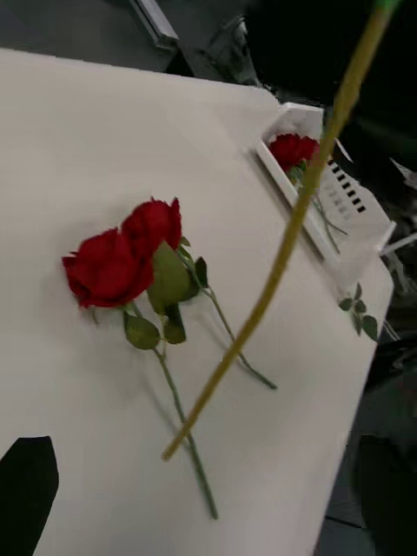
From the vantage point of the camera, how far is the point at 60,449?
27.8 centimetres

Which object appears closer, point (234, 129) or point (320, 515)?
point (320, 515)

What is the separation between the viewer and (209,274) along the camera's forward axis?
1.626ft

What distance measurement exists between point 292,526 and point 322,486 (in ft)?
0.28

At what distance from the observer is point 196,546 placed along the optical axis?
0.32 meters

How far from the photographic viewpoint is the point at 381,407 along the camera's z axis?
7.370 feet

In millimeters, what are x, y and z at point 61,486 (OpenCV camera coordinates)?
(-116, 166, 268)

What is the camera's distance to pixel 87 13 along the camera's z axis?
1978 millimetres

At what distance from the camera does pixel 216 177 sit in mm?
626

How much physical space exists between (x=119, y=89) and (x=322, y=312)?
0.54 metres

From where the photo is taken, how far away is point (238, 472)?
0.38 m

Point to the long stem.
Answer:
(287, 252)

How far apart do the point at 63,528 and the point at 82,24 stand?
238.8 cm

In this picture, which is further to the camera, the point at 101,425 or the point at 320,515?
the point at 320,515

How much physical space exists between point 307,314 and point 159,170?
1.191 feet

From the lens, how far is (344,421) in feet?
1.84

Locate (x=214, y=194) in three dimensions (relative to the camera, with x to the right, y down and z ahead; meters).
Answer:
(0.013, -0.147, 0.597)

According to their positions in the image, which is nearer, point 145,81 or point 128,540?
point 128,540
